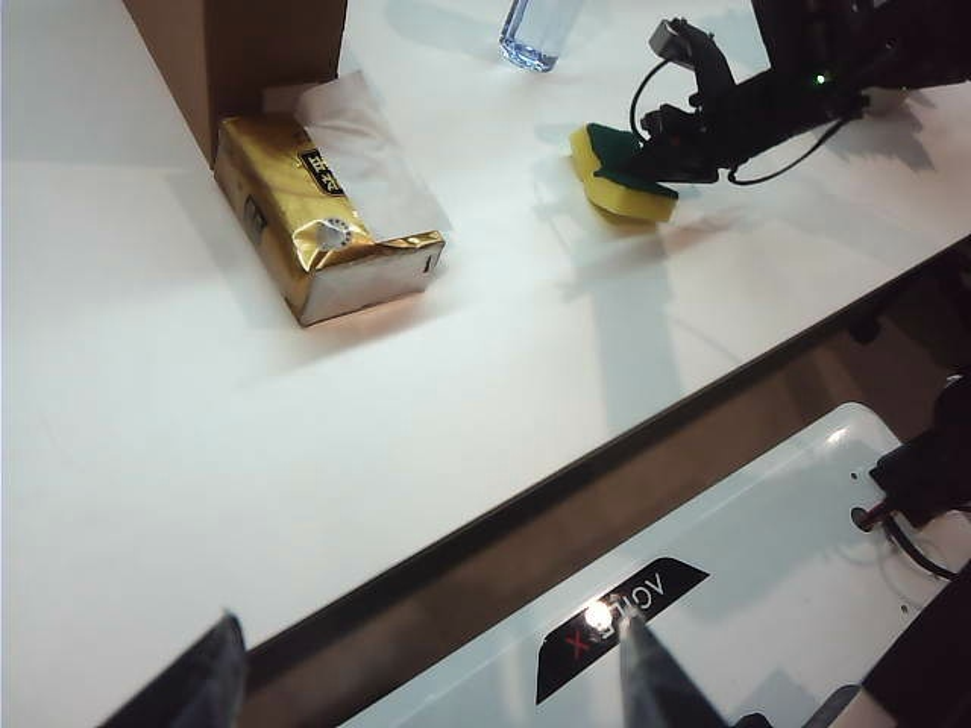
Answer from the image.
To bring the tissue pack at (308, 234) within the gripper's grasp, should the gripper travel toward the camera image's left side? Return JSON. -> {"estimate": "yes"}
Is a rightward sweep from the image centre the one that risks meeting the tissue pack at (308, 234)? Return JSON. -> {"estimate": "no"}
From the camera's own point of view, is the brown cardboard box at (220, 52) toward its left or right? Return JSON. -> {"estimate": "left"}
